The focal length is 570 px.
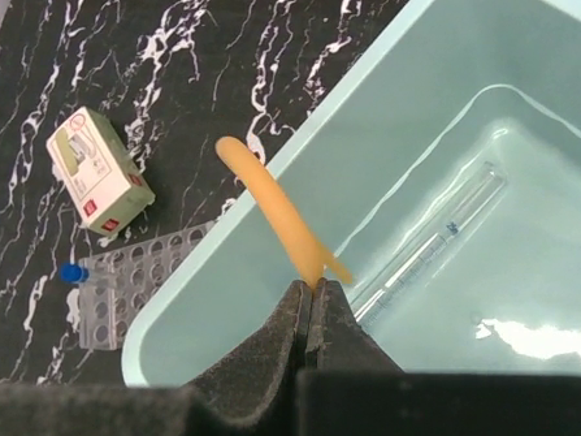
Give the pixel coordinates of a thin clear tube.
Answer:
[433, 247]

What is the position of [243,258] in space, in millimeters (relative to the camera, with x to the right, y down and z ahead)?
(-25, 22, 314)

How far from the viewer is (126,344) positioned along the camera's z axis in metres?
0.308

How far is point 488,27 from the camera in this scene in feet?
0.986

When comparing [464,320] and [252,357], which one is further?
[464,320]

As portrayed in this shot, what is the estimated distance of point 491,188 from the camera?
0.379 m

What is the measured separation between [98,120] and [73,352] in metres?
0.210

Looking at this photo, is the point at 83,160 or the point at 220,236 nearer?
the point at 220,236

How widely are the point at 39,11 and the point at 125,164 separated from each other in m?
0.274

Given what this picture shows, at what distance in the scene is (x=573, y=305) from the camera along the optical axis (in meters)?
0.337

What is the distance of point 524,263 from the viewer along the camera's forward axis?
0.357 m

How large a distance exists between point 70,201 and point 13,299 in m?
0.109

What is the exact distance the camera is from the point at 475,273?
370mm

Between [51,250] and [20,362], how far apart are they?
10.6 cm

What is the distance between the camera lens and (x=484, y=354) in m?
0.354

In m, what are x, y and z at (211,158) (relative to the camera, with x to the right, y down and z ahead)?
(-0.068, -0.052, 0.501)

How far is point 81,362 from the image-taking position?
1.662ft

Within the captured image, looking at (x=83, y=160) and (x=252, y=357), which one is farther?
(x=83, y=160)
